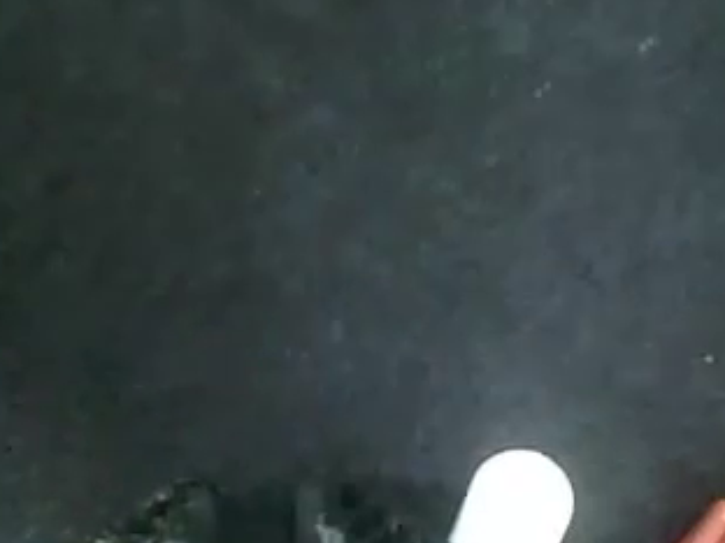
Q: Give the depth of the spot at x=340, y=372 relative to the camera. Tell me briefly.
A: The spot at x=340, y=372 lies at roughly 12.4 centimeters from the camera.
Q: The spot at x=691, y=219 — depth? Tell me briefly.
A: From the viewpoint of this photo, the spot at x=691, y=219 is 12.5 centimeters away.
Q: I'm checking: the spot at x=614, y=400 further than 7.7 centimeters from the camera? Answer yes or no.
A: yes
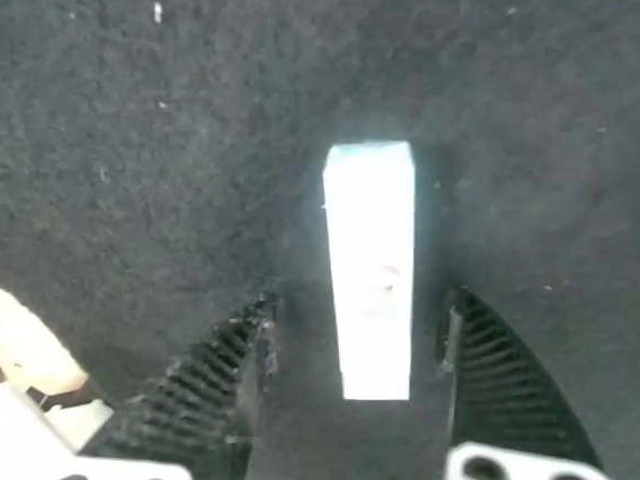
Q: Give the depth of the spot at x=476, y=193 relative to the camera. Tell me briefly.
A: The spot at x=476, y=193 lies at roughly 10.9 centimeters from the camera.
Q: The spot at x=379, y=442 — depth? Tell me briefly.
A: From the viewpoint of this photo, the spot at x=379, y=442 is 15.5 centimeters away.
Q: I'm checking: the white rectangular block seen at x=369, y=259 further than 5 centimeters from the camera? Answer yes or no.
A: yes
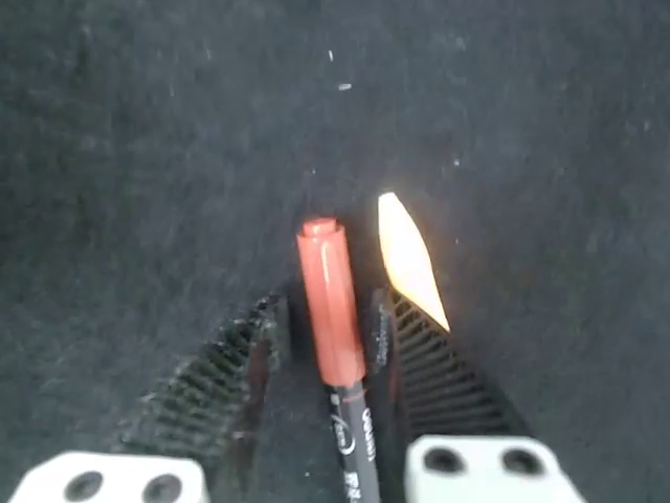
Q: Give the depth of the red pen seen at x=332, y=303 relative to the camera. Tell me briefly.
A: The red pen seen at x=332, y=303 lies at roughly 11.2 centimeters from the camera.
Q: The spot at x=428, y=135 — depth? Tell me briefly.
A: From the viewpoint of this photo, the spot at x=428, y=135 is 11.6 centimeters away.
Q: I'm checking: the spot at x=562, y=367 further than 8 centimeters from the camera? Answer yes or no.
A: yes
